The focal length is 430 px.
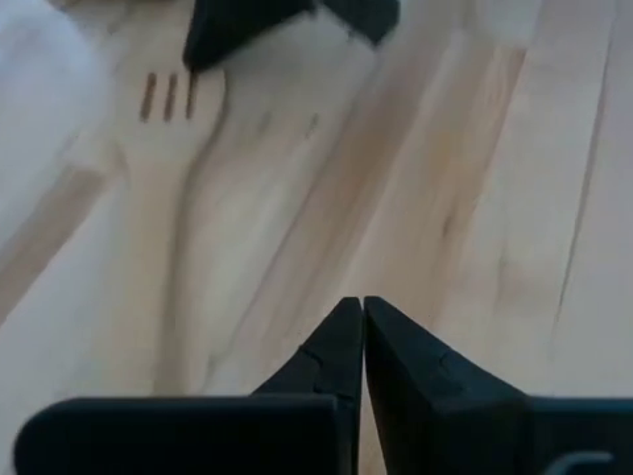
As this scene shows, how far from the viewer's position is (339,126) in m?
0.23

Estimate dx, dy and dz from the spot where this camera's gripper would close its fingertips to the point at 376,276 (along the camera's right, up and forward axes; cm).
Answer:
(1.4, 0.3, 7.8)

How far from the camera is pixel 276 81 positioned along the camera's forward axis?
25.2 cm

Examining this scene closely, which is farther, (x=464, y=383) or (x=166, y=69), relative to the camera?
(x=166, y=69)

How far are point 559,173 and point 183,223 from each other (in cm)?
18.5

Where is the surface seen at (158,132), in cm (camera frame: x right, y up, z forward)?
(-8.7, 5.8, 23.9)

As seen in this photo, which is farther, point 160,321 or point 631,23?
point 631,23

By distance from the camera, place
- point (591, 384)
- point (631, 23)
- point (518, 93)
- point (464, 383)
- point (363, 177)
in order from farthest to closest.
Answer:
point (631, 23) → point (518, 93) → point (363, 177) → point (591, 384) → point (464, 383)

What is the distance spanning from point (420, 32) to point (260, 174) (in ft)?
0.47

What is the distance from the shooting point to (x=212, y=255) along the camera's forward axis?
19.9cm

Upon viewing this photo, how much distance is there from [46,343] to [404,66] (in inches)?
9.13

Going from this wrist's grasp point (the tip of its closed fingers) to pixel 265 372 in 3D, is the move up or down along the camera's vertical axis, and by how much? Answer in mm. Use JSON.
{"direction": "down", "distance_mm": 34}

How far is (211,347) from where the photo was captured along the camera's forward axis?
0.18 meters

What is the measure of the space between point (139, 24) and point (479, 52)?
22.2cm

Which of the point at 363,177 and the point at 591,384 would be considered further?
the point at 363,177

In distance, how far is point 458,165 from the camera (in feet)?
0.70

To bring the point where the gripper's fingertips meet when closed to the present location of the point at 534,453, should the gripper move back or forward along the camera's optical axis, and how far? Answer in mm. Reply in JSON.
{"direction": "back", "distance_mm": 73}

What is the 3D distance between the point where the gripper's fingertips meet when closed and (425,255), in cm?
9.0

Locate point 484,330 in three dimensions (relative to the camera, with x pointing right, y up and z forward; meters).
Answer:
(0.069, -0.038, 0.172)

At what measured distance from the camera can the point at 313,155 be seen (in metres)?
0.22

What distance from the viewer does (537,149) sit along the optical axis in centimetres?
21.5

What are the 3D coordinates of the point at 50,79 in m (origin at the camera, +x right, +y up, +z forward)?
(-0.165, 0.098, 0.267)

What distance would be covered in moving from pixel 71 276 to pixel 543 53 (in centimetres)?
28.3

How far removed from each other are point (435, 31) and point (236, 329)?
0.22 metres

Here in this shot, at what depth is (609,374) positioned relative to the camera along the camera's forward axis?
16.0 cm

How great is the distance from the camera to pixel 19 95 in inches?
10.33

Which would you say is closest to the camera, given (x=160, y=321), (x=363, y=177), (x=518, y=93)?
(x=160, y=321)
